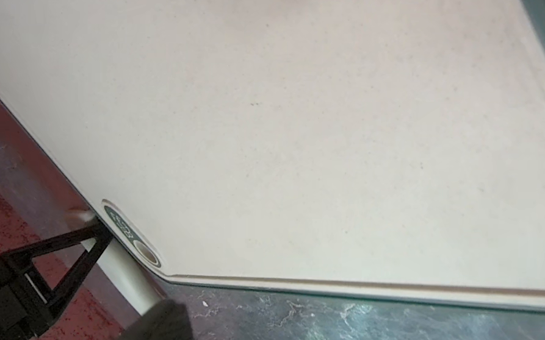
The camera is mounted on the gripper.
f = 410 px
Could you check which is nearer to the camera, the point at (464,33) or the point at (53,124)?
Pretty sure it's the point at (464,33).
Between the point at (472,293) and the point at (112,158), how far is it? In mm, please.
Somewhere around 248 millimetres.
From where this photo was taken, how far away is the point at (77,318)? In mm, please.
It's roughly 875 millimetres from the lens.
Give me the direct distance from the point at (77,318) to the point at (53,124). In mm, please.
I'd say 602 millimetres.
What's the range from the camera to the point at (112,158)? In mm, please.
Approximately 316 millimetres.
